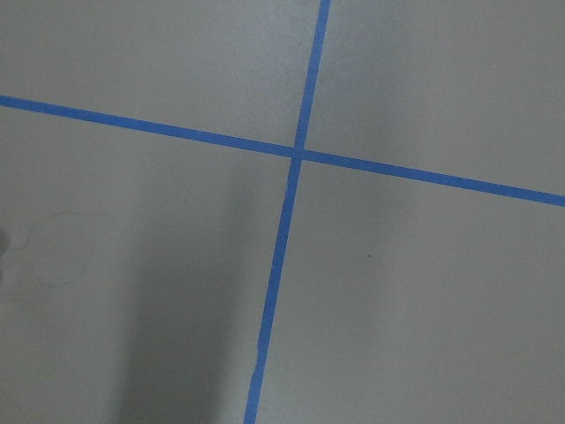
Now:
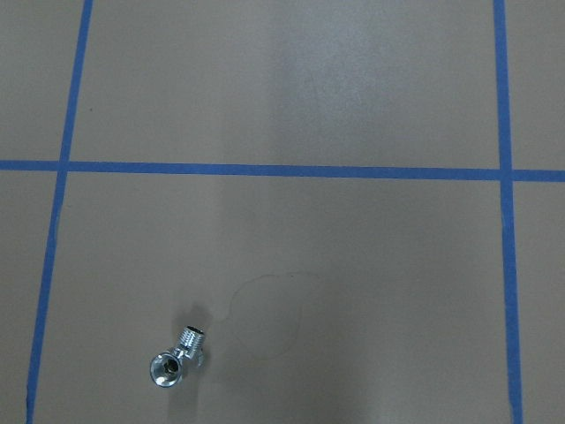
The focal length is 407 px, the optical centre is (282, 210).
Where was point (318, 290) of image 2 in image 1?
[112, 231]
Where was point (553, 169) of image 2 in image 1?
[337, 154]
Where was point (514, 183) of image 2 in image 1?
[302, 161]
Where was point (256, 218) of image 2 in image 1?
[68, 158]
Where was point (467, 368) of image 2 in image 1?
[230, 315]
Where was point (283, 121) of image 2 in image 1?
[111, 73]
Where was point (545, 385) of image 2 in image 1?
[292, 336]
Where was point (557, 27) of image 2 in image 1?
[368, 31]
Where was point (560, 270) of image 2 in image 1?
[324, 241]
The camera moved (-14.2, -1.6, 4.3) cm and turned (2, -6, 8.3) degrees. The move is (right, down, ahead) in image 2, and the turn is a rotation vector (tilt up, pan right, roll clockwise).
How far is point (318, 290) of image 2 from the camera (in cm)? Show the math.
Same point in image 1: (112, 231)
Lens distortion: small
With the camera's turn undone = (112, 231) rotated by (-2, 6, -8.3) degrees = (165, 265)
Parallax in x = 165 - 318 = -153 px
Pixels from centre = 165 - 282 = -117 px
Depth = (focal length * move right - pixels from centre * move ahead) / parallax = (407 * (-14.2) - (-117) * 4.3) / (-153) = (-5779.4 - (-503.1)) / (-153) = -5276.3 / (-153) = 34.5 cm
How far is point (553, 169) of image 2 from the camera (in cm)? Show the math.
Same point in image 1: (337, 154)
Lens distortion: small
With the camera's turn undone = (337, 154) rotated by (-2, 6, -8.3) degrees = (373, 157)
Parallax in x = 373 - 553 = -180 px
Pixels from centre = 373 - 282 = 91 px
Depth = (focal length * move right - pixels from centre * move ahead) / parallax = (407 * (-14.2) - 91 * 4.3) / (-180) = (-5779.4 - 391.3) / (-180) = -6170.7 / (-180) = 34.3 cm
